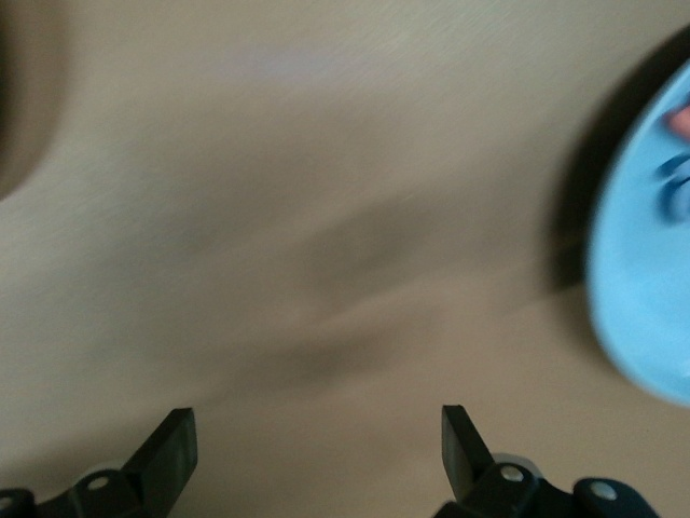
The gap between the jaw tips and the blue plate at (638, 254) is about 169 millimeters.
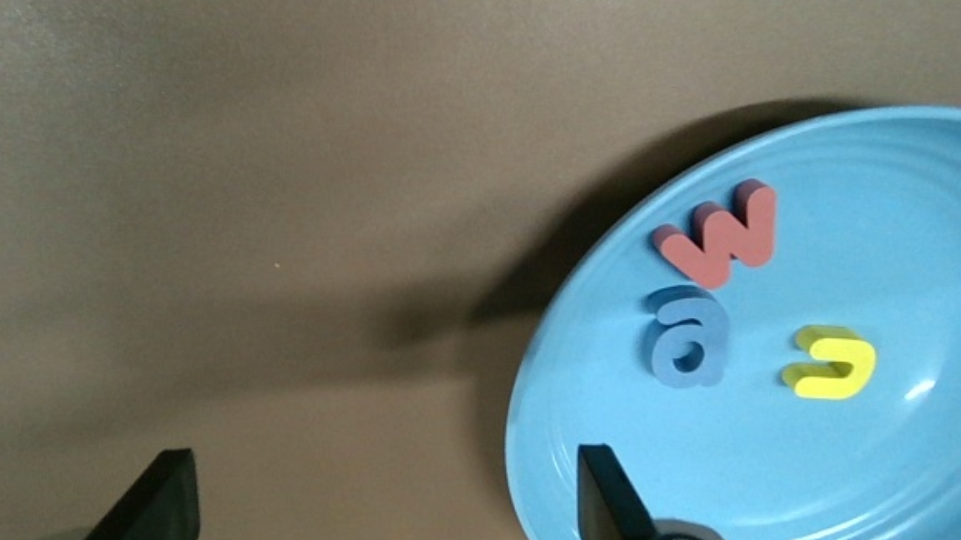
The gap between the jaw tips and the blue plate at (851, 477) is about 180 millimeters.
